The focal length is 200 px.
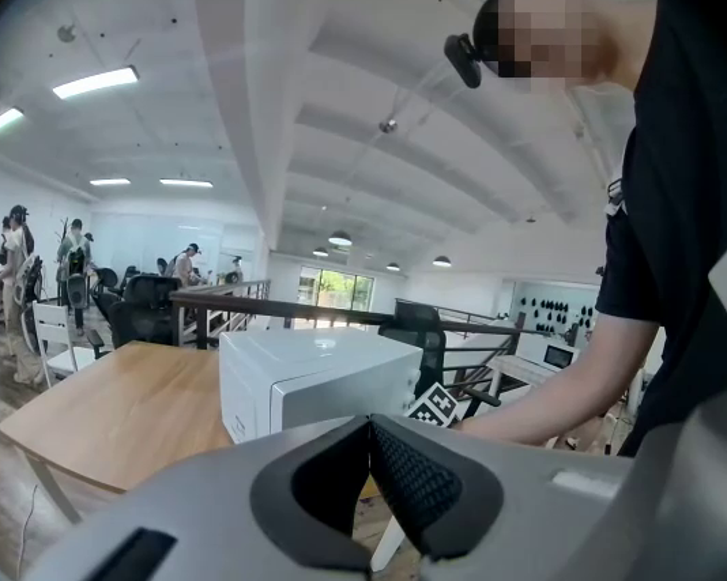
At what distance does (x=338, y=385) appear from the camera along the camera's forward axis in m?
0.31

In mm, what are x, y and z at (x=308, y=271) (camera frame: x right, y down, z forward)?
(-1585, -560, 5835)

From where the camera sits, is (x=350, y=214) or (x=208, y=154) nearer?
(x=208, y=154)

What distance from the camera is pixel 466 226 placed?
17.621ft

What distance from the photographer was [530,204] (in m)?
3.67

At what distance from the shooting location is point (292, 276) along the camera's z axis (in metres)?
5.80

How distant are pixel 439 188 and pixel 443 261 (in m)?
1.92

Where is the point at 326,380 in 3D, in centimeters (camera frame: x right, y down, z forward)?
(-5.8, 13.6, 29.0)

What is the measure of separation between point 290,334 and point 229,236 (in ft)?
18.38

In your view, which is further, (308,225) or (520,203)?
(308,225)

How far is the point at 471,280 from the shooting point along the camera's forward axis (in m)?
5.33

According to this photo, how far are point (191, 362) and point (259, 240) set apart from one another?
4.97 m

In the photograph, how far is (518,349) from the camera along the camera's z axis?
1710 mm

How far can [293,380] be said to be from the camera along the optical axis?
270 millimetres

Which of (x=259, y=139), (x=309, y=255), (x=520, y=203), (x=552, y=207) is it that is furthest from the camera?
(x=309, y=255)

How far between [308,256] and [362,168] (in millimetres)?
3089

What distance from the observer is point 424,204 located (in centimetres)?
491.4

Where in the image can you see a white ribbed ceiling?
[343,98]
